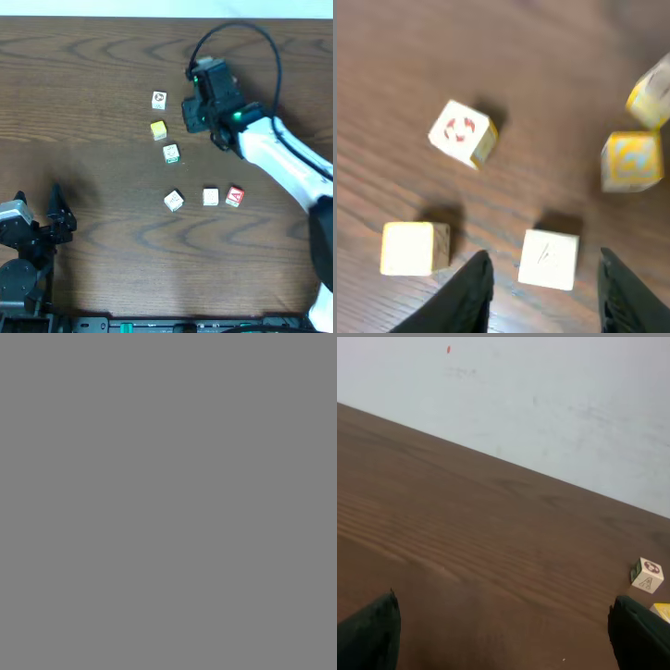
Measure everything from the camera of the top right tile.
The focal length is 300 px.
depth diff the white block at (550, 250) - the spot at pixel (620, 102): -46 mm
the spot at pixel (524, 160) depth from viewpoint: 214 mm
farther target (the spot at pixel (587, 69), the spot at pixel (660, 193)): The spot at pixel (587, 69)
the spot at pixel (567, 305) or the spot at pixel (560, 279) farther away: The spot at pixel (567, 305)
